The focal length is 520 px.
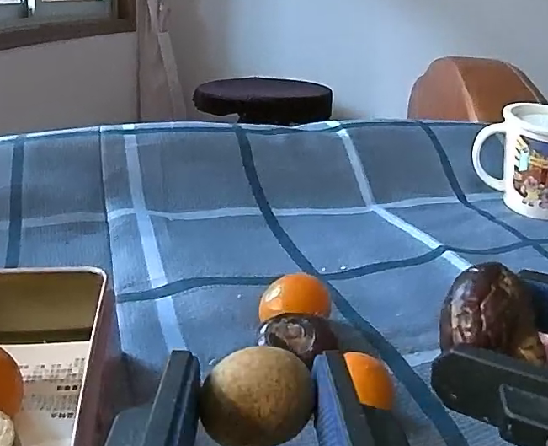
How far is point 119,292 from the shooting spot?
0.32 metres

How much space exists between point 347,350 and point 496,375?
0.16 metres

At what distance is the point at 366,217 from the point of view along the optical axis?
441mm

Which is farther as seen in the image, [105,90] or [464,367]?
[105,90]

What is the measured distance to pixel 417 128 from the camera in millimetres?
533

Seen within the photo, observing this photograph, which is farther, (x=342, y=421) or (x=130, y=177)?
(x=130, y=177)

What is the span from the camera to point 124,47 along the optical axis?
227.1cm

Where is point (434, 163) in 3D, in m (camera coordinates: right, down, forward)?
(0.166, -0.062, 0.516)

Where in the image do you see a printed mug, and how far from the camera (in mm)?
[541, 162], 440 mm

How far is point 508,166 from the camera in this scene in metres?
0.48

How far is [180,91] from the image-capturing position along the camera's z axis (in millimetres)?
2553

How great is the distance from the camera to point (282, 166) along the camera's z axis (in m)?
0.47

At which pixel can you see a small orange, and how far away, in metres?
[369,378], 0.205 metres

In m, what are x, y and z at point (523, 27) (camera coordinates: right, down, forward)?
(1.249, -0.973, 2.241)

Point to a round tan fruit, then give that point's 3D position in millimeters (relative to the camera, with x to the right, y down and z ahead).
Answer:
(257, 398), at (-3, 37, 107)

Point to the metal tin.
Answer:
[95, 326]

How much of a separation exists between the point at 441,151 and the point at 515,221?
0.11m

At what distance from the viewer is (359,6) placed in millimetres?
2391

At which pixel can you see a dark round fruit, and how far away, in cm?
(299, 336), 24.0 cm

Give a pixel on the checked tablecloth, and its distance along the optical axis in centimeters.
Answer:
(213, 208), 42.3 centimeters

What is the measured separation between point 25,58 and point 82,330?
1.65 metres

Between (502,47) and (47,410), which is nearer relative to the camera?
(47,410)

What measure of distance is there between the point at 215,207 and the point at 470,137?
30.3cm
